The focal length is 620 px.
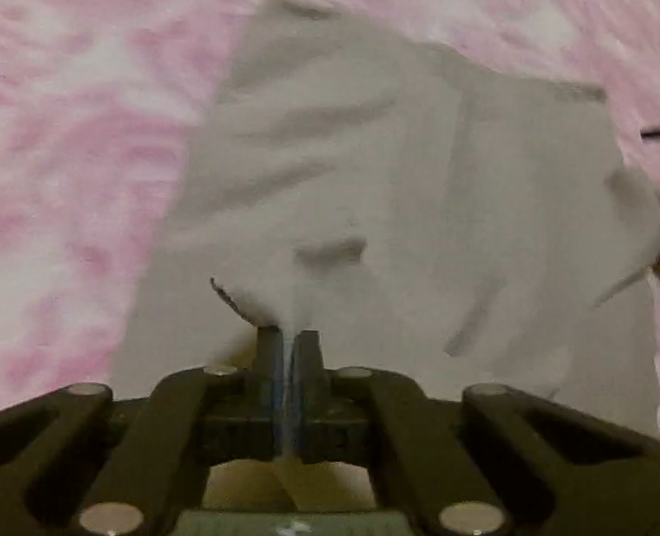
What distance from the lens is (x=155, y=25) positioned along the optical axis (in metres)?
0.276

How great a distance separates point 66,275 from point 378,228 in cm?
12.7

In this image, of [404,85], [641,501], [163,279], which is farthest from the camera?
[404,85]

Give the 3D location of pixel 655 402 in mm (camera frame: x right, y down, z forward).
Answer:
(155, 66, 260)

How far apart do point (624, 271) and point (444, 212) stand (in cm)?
10.2

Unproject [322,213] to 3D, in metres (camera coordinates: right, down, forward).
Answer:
(-0.003, -0.022, 0.250)

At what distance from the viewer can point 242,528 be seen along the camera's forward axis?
64mm

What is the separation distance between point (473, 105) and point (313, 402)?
23.2 cm

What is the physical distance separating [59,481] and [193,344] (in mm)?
144

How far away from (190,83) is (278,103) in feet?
0.138

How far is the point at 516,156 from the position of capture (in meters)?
0.291

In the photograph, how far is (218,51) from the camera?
0.918ft

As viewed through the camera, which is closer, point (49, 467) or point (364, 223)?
point (49, 467)

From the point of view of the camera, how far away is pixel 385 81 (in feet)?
0.946

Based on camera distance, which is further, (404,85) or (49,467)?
(404,85)

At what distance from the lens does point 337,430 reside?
0.330 feet

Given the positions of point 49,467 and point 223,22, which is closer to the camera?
point 49,467

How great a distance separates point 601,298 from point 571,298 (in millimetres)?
18

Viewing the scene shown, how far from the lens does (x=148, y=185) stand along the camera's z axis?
243mm

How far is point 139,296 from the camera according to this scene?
0.730 feet

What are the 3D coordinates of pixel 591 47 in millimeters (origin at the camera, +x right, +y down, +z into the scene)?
(176, -143, 364)

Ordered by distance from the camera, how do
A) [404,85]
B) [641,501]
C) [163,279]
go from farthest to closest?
[404,85]
[163,279]
[641,501]

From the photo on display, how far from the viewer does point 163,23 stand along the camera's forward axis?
27.8 centimetres
